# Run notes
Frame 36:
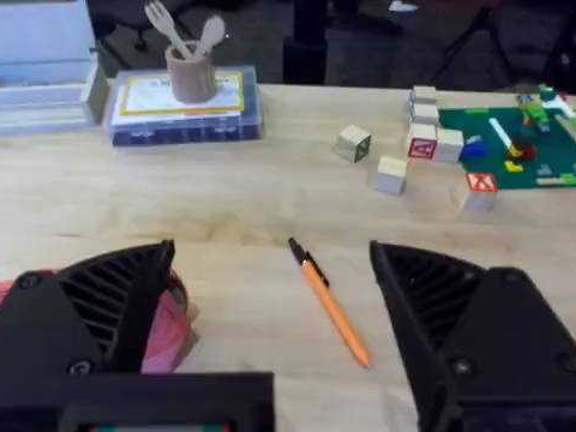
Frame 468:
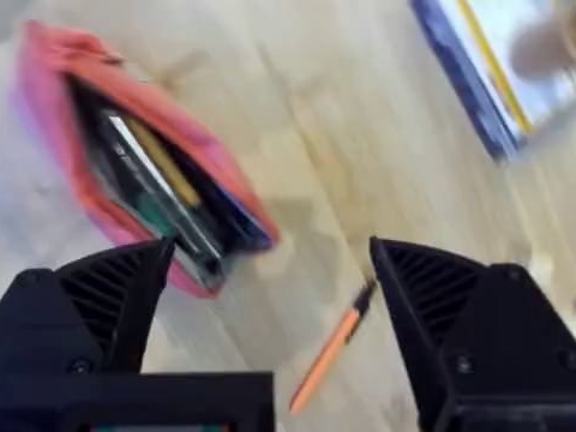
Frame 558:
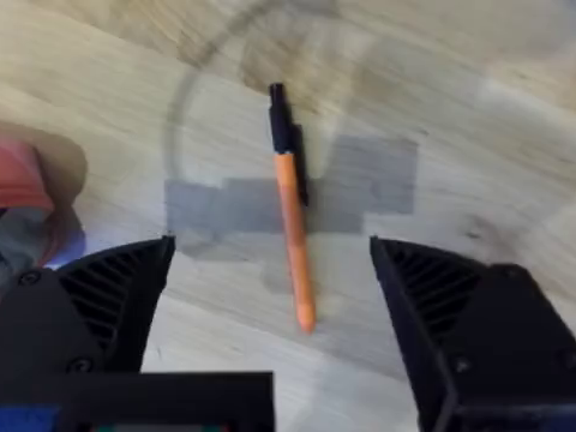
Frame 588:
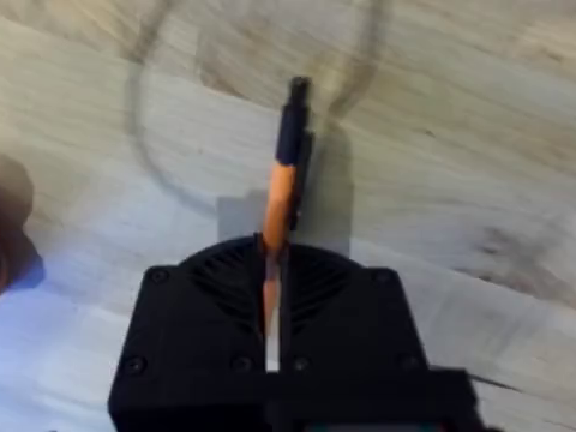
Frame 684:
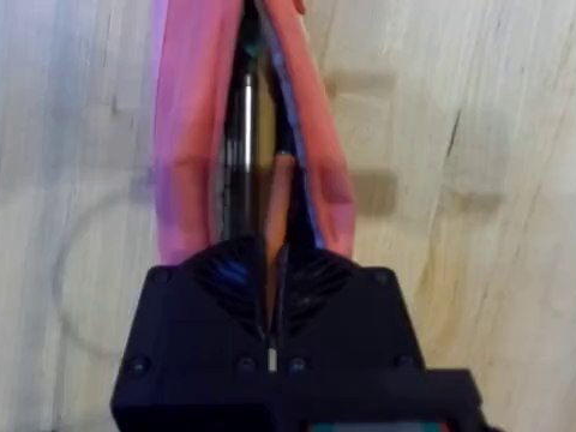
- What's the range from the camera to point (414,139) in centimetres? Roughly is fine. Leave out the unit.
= 28
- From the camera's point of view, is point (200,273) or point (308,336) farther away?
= point (200,273)
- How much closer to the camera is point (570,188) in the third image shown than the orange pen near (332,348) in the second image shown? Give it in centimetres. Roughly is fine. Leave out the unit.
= 19
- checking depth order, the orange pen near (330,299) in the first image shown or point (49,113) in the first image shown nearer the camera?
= orange pen near (330,299) in the first image shown
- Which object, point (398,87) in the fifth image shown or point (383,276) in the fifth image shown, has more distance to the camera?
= point (398,87) in the fifth image shown
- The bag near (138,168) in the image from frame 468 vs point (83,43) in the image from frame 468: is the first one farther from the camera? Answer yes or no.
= yes
